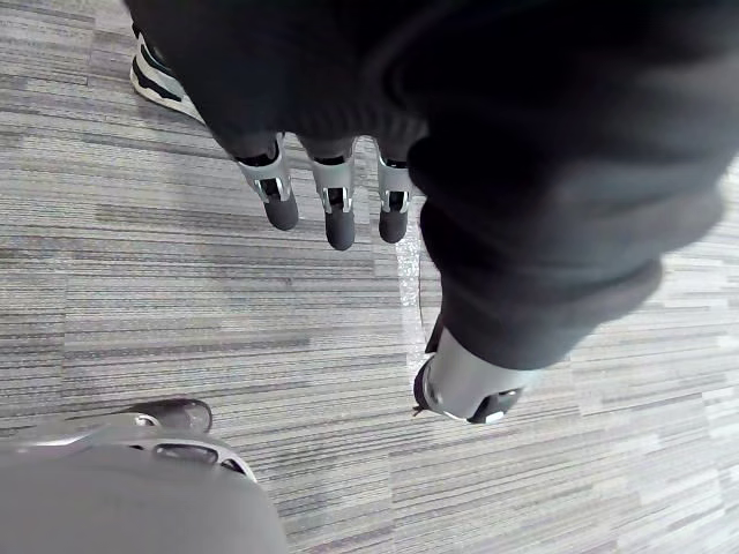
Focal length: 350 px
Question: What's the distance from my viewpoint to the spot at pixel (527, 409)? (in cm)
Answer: About 66.4 centimetres.

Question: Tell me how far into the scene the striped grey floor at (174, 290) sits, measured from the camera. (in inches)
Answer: 18.7 inches, roughly.

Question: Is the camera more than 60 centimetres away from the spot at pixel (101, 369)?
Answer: Nope.

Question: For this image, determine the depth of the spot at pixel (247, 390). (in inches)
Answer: Close to 19.3 inches.

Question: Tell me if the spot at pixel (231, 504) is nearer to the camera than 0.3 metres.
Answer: Yep.

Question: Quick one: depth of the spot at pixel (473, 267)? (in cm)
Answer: That's 6.6 centimetres.

